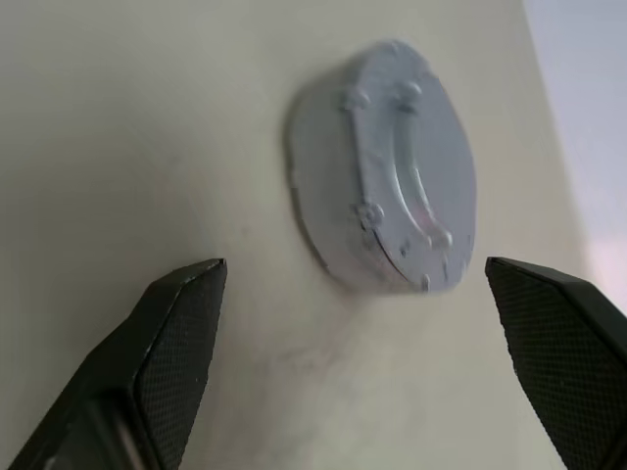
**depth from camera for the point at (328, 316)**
0.128 m

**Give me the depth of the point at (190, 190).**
0.096 m

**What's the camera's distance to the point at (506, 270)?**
0.092 m

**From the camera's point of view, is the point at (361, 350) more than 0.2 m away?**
no

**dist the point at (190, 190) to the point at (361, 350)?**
0.081 m

